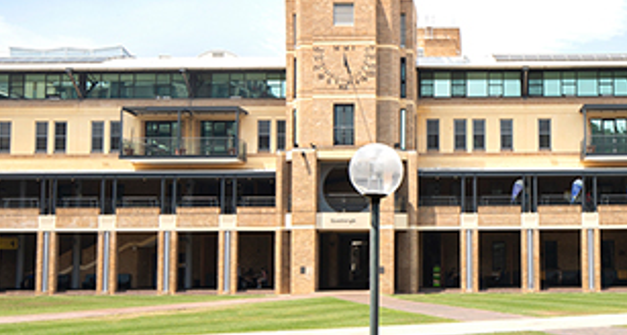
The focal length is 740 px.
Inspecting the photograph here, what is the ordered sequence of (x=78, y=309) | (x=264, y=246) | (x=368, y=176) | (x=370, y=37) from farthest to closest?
(x=264, y=246) > (x=370, y=37) > (x=78, y=309) > (x=368, y=176)

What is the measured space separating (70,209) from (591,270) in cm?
3073

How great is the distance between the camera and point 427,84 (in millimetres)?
47216

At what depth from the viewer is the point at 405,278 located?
41.7 meters

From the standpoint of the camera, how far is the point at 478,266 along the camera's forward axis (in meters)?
44.0

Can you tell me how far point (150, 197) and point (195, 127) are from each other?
5272 millimetres

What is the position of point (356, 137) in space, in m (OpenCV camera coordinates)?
(2.46, -1.61, 41.07)

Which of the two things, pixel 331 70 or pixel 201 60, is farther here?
pixel 201 60

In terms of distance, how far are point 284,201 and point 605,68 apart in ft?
71.2

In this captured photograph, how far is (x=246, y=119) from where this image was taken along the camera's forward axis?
48149mm

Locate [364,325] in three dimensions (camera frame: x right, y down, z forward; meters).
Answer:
(1.52, 4.61, 21.38)

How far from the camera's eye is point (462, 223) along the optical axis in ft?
140

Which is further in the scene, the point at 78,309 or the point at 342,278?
the point at 342,278

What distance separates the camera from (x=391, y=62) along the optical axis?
139ft

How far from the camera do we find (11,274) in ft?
166

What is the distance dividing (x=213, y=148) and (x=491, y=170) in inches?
682

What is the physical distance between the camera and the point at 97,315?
2805 centimetres

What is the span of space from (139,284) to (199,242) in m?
4.60

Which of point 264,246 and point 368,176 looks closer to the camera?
point 368,176

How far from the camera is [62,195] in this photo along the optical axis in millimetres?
49501

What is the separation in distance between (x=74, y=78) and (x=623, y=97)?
3523 cm

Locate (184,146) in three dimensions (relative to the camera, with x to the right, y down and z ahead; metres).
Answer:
(-7.94, -1.30, 47.67)

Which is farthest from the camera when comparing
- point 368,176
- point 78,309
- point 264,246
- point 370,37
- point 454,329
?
point 264,246
